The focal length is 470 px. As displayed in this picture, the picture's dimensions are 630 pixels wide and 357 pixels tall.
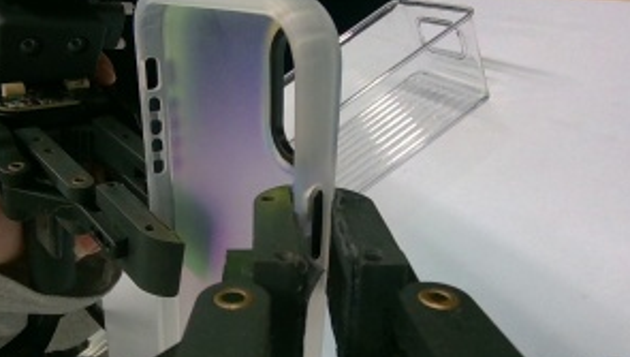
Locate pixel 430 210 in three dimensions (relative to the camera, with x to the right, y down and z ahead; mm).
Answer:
(76, 22, 317)

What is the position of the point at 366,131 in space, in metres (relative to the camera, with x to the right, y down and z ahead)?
(0.044, -0.041, 0.416)

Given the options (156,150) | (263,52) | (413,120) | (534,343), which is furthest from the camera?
(413,120)

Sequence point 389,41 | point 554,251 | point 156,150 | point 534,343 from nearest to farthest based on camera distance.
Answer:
point 156,150 < point 534,343 < point 554,251 < point 389,41

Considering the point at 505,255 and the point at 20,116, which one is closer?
the point at 20,116

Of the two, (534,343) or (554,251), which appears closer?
(534,343)

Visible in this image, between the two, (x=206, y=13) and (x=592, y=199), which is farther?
(x=592, y=199)

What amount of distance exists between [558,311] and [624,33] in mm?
245

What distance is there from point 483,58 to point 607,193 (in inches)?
7.48

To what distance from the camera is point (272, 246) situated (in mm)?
82

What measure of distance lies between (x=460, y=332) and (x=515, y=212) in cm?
24.3

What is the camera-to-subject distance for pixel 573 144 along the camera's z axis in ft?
1.012

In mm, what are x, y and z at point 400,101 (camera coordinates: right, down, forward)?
(75, -68, 428)

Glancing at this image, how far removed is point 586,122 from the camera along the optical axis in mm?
317

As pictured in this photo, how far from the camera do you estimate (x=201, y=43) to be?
0.165m

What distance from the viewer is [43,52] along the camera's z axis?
0.680ft

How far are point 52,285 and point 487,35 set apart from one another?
41.3 cm

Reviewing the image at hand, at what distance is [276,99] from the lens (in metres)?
0.148

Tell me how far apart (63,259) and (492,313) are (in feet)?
0.714

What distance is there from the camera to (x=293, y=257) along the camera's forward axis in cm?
7.9

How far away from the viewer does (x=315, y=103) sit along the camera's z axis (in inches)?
3.63

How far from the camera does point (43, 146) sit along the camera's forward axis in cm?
18.6

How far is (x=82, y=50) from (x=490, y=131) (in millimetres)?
274
